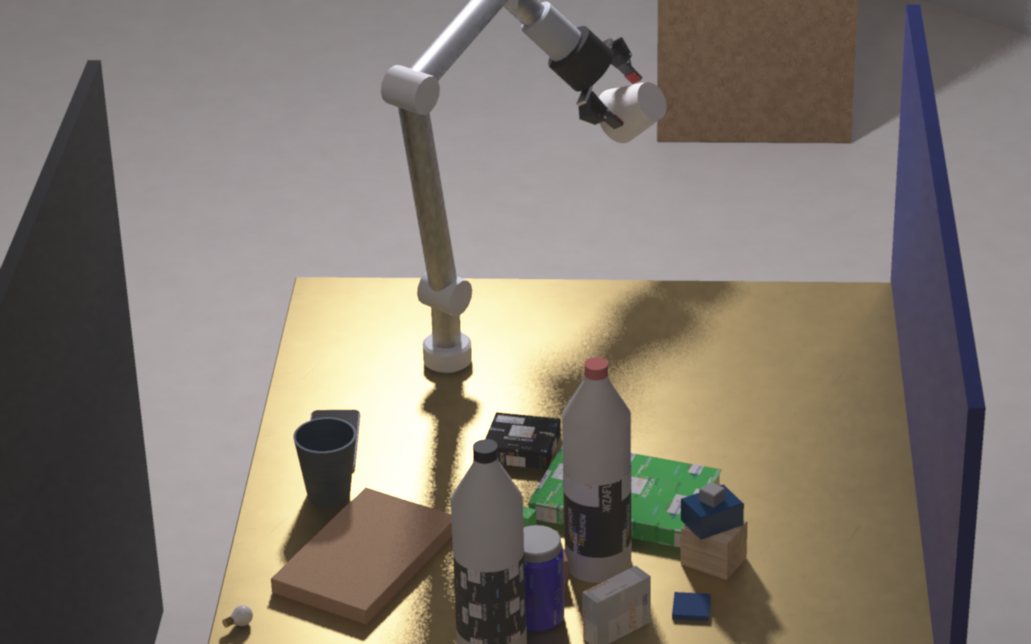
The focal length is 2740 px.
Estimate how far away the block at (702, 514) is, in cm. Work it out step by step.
Actual size: about 8.2 cm
Edge pixels: (682, 522), (741, 501)
Size in the image = sqrt((741 - 682)^2 + (522 - 501)^2) = 63 px
Distance = focal length * actual size / size in the image = 2740 * 8.2 / 63 = 356.6 cm
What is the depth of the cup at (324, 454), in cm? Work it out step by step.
Actual size: about 12.1 cm
Edge pixels: (324, 418), (324, 506)
Size in the image = 506 - 418 = 88 px
Distance = focal length * actual size / size in the image = 2740 * 12.1 / 88 = 376.8 cm
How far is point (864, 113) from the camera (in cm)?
609.1
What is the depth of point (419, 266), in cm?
556.9
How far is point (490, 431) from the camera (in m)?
3.823
